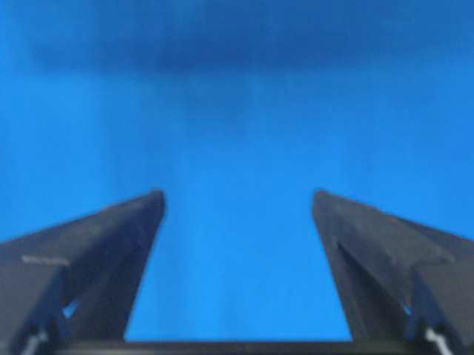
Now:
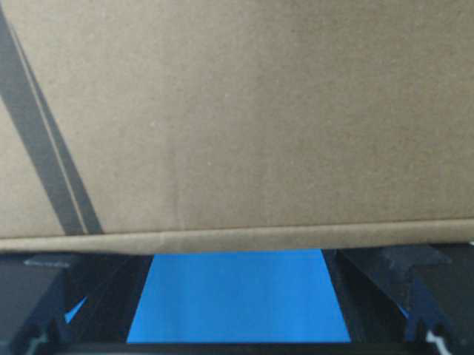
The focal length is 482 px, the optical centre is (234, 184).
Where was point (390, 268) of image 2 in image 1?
on the gripper
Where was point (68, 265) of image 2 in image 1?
on the gripper
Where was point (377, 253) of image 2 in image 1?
on the gripper
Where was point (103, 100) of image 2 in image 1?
out of view
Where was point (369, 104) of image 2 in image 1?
out of view
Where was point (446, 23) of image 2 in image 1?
out of view
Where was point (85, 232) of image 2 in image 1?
out of view
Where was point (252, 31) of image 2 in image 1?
out of view
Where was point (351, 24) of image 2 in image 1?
out of view
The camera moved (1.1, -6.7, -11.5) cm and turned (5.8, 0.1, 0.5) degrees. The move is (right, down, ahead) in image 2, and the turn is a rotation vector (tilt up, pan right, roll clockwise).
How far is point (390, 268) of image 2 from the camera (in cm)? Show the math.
Match in image 1: it moves with the camera, so can't triangulate
Depth ~ 9.6 cm
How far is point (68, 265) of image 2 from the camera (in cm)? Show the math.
Match in image 1: it moves with the camera, so can't triangulate
Depth ~ 9.2 cm
